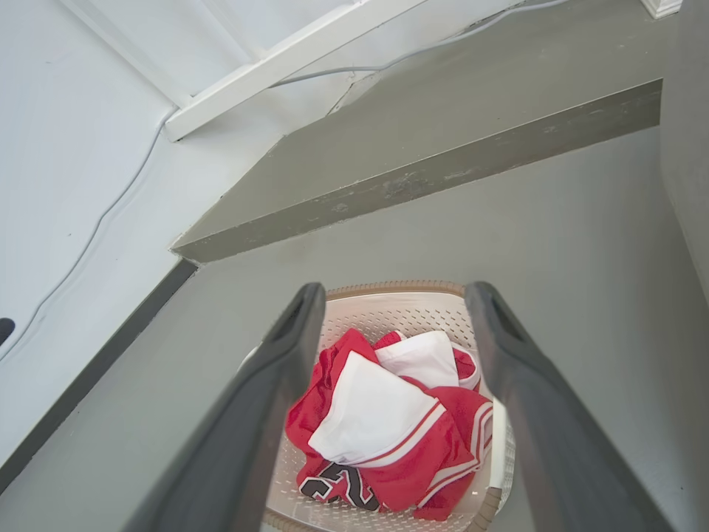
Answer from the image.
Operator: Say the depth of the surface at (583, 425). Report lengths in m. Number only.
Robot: 0.062
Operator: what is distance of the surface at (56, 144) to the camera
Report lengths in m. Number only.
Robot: 0.648
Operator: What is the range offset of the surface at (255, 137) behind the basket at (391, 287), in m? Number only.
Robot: 0.449
